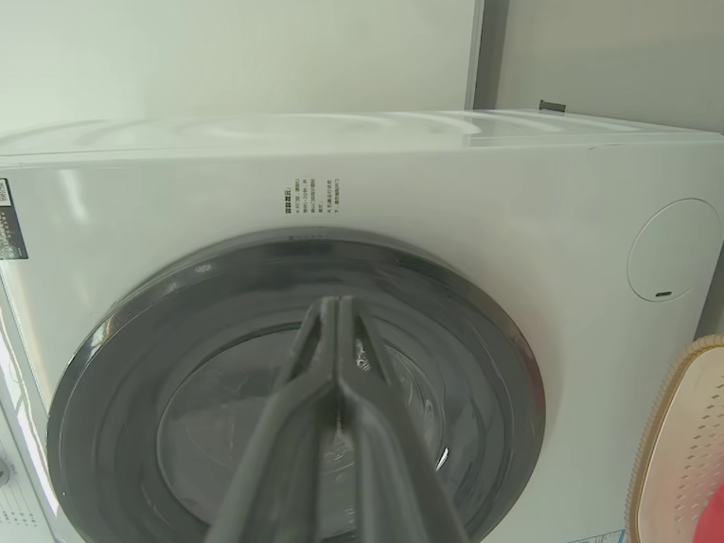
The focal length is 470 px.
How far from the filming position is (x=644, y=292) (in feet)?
1.59

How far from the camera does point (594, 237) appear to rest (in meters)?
0.45

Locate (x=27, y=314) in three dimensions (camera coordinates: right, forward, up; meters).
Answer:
(-0.285, 0.391, -0.037)

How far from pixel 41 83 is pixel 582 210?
3.060 ft

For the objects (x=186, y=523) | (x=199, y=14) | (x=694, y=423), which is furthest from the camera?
(x=199, y=14)

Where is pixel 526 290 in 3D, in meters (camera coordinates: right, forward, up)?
(0.162, 0.462, -0.019)

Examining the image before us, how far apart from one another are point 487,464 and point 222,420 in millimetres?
293

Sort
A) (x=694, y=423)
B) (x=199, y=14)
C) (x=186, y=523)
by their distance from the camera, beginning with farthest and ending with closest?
(x=199, y=14), (x=186, y=523), (x=694, y=423)

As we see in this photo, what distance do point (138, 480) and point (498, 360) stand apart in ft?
1.24

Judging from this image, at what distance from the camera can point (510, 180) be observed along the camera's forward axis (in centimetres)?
42.3

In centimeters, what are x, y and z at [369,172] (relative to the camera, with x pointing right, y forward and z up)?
(0.6, 40.2, 8.4)

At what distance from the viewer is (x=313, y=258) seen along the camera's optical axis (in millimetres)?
400

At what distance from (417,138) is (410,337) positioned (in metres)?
0.19

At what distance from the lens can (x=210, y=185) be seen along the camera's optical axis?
1.258 ft

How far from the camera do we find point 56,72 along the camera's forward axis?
84.9 cm

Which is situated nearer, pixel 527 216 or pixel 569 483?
pixel 527 216

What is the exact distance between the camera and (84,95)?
0.87 m

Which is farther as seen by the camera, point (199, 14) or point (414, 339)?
point (199, 14)

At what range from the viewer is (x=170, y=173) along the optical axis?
374 millimetres

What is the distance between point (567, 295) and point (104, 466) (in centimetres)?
48.4

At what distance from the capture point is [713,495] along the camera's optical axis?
44.7 centimetres

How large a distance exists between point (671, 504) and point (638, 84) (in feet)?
1.74

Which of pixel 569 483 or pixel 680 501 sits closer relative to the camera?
pixel 680 501
